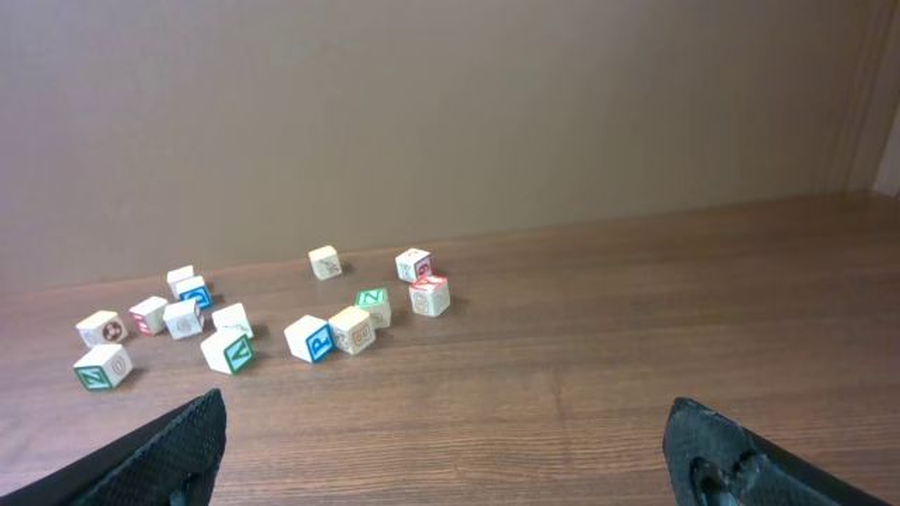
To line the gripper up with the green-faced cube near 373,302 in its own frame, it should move 7.4 cm left and 16.3 cm down.
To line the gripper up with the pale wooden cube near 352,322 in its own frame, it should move 8.9 cm left and 16.6 cm down.
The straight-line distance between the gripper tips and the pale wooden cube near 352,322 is 34.5 cm.
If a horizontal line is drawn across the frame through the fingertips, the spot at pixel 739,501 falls below it.
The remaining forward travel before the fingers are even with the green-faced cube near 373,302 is 31.9 cm.
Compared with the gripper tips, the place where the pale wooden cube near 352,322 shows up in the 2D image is higher.
